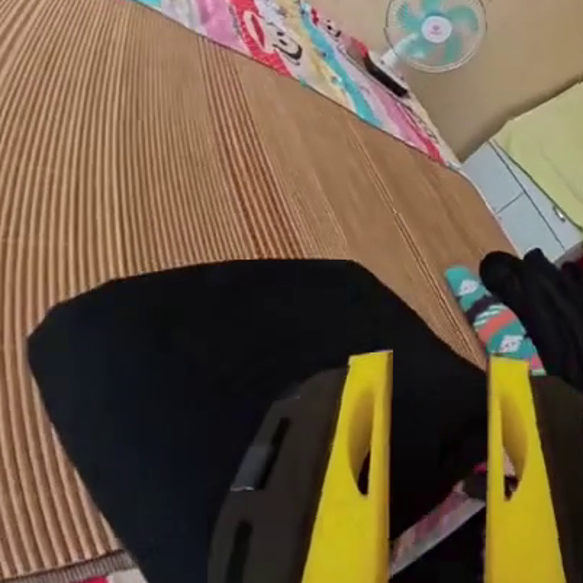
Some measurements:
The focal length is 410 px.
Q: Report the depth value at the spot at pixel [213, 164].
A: Roughly 27.4 inches.
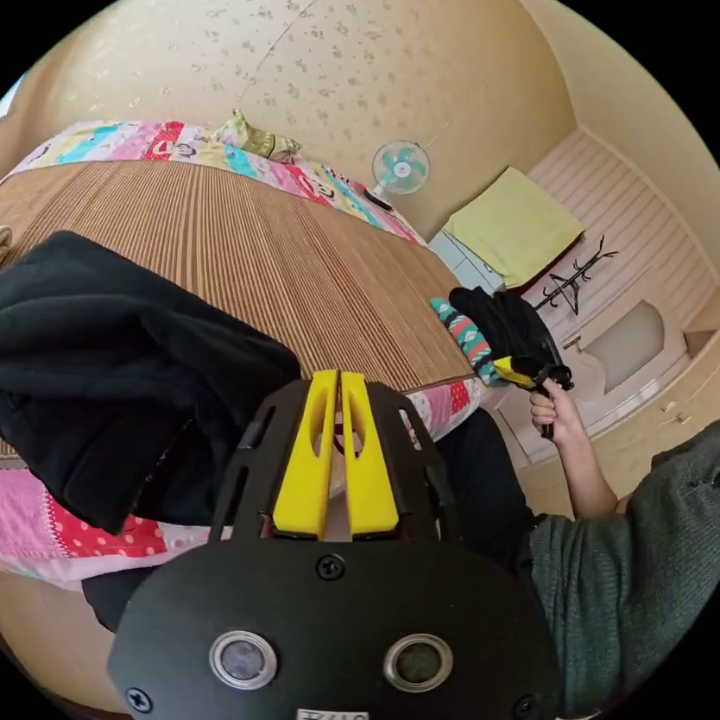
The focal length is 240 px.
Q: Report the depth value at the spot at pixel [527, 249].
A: Roughly 93.3 inches.
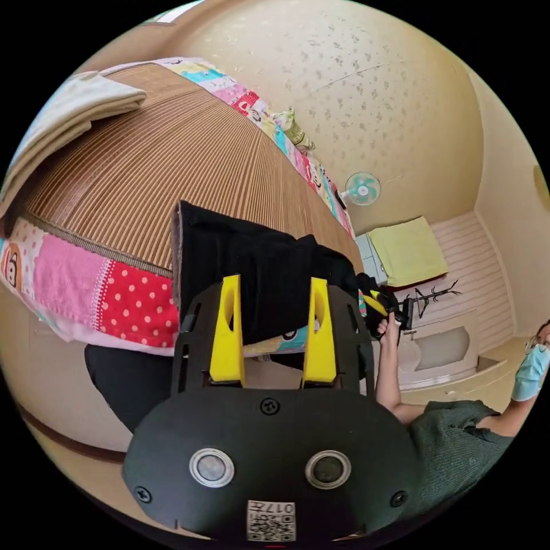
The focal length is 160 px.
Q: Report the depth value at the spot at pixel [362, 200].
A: Roughly 76.0 inches.
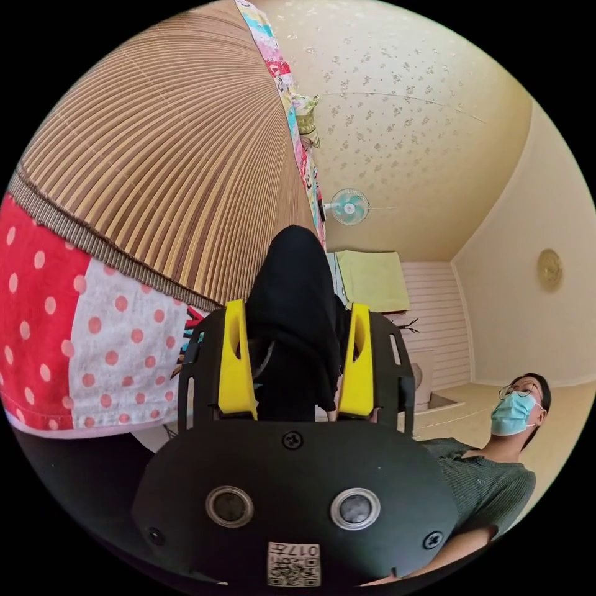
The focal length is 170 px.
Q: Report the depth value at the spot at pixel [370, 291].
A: Roughly 126.5 inches.
